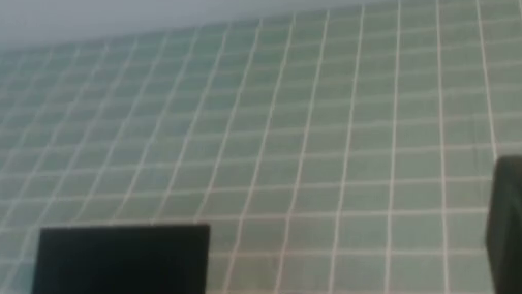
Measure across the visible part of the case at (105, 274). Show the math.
Actual size ~ 16.7 cm
Edges: (33, 274), (207, 274)
Apparent size = 207 - 33 = 174 px
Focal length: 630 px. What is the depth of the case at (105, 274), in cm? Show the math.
Distance from the camera = focal length * actual size / apparent size = 630 * 16.7 / 174 = 60.5 cm
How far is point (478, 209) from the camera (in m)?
0.59
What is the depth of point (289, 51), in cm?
86.9
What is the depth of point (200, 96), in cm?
84.2
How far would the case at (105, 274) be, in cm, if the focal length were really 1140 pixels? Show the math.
Distance from the camera = focal length * actual size / apparent size = 1140 * 16.7 / 174 = 109.4 cm
